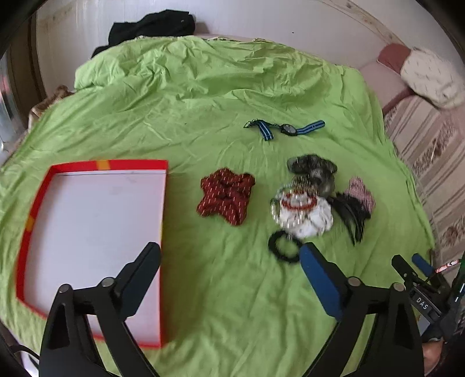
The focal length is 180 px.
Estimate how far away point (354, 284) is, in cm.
5.9
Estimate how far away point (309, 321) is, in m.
0.175
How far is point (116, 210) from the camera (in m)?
0.224
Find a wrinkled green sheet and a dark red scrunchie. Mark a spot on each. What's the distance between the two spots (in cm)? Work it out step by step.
Wrinkled green sheet: at (243, 313), depth ≈ 17.9 cm
Dark red scrunchie: at (226, 190), depth ≈ 24.6 cm
Offset in the image plane ≈ 15.0 cm
Depth offset = 24.6 − 17.9 = 6.7 cm
Straight-line distance = √(offset in the image plane² + depth offset²) = √(15.0² + 6.7²) = 16.4 cm
